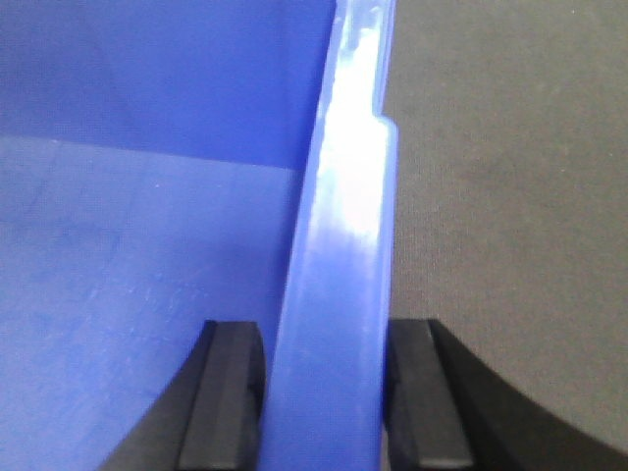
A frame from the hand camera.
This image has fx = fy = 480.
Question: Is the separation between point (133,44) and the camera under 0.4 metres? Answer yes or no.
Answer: yes

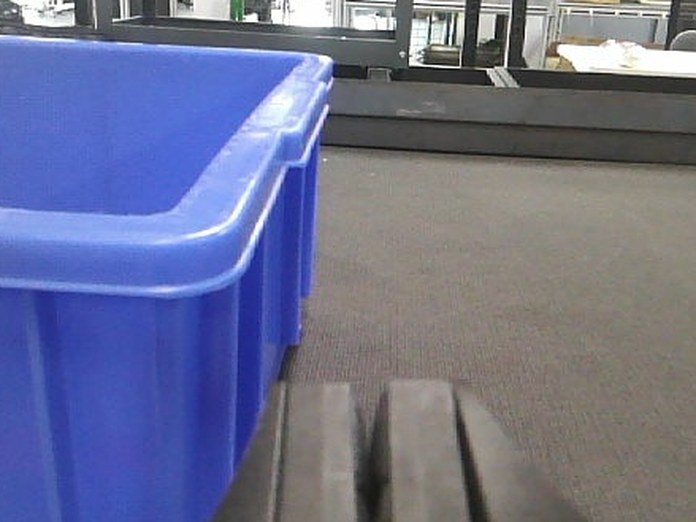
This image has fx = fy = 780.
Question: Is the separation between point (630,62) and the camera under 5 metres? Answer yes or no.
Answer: yes

